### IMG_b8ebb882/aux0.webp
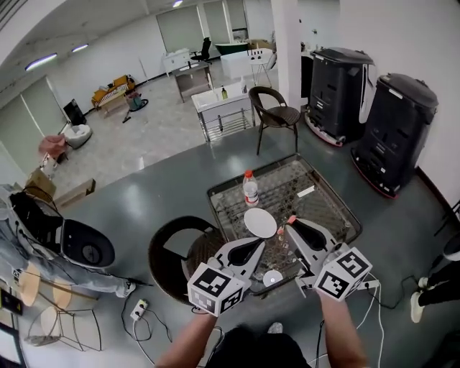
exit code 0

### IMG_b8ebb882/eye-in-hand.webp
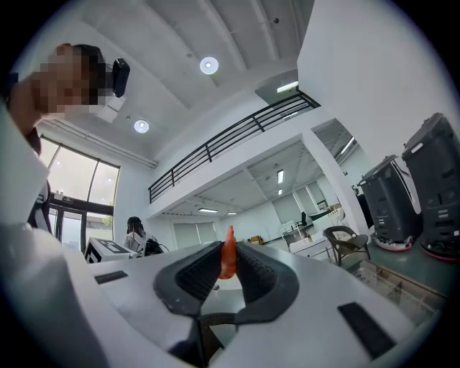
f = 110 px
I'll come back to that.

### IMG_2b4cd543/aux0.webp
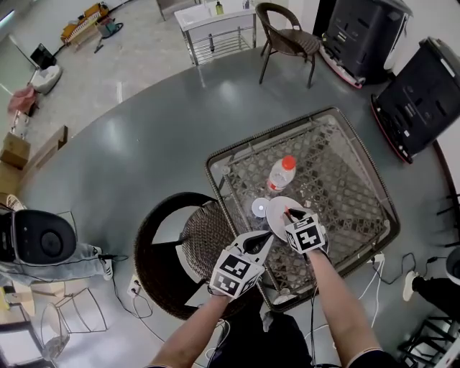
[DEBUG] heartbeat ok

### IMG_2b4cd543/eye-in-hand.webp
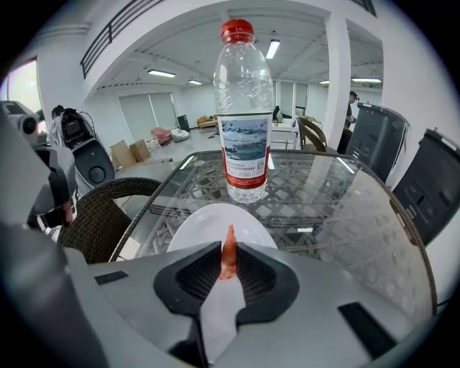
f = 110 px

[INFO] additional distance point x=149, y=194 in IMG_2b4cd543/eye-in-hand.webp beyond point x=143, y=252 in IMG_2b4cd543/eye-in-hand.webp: 0.28 m.
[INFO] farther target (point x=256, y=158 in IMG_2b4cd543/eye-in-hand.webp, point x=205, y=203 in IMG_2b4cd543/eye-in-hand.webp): Point x=205, y=203 in IMG_2b4cd543/eye-in-hand.webp.
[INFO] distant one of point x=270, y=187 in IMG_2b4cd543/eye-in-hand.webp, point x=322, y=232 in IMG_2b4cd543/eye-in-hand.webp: Point x=270, y=187 in IMG_2b4cd543/eye-in-hand.webp.
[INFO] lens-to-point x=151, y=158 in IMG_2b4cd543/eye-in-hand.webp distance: 3.00 m.
